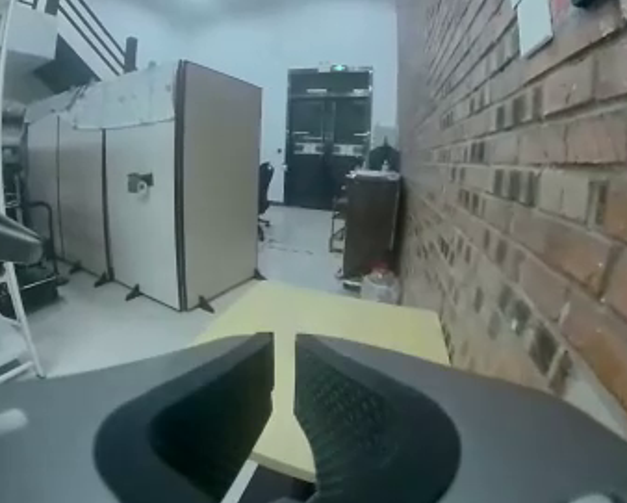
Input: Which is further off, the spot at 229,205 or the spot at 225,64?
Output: spot at 225,64
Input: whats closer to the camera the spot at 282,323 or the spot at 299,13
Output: spot at 282,323
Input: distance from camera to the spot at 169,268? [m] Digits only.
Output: 1.91
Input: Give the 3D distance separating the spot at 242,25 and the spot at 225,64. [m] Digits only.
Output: 0.99
